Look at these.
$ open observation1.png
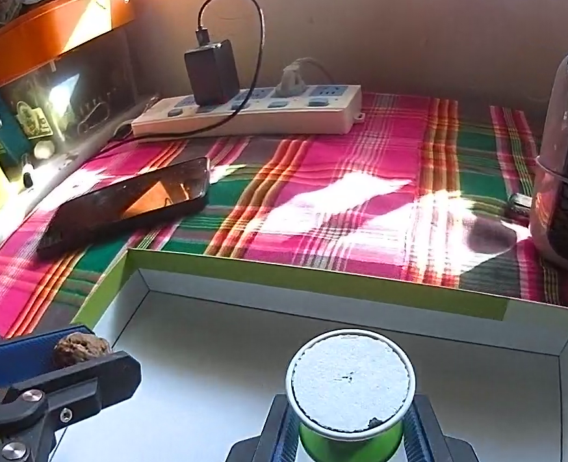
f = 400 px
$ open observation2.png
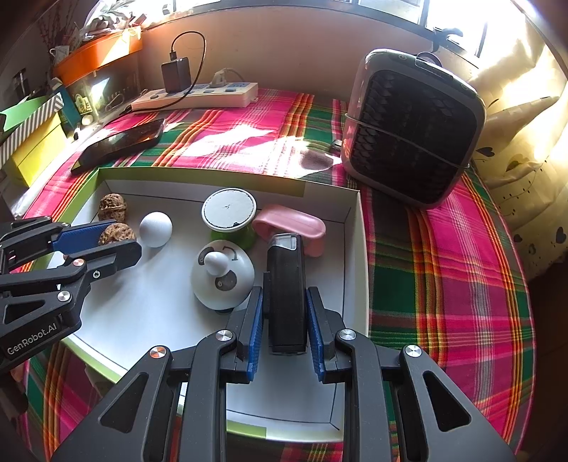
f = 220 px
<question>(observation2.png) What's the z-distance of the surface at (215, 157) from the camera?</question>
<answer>It's 21.3 centimeters away.</answer>
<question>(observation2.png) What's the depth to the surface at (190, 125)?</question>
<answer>25.9 centimeters.</answer>
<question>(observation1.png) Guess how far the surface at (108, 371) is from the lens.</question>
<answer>Roughly 12.7 centimeters from the viewpoint.</answer>
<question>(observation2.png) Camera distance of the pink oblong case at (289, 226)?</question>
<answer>Around 13.4 centimeters.</answer>
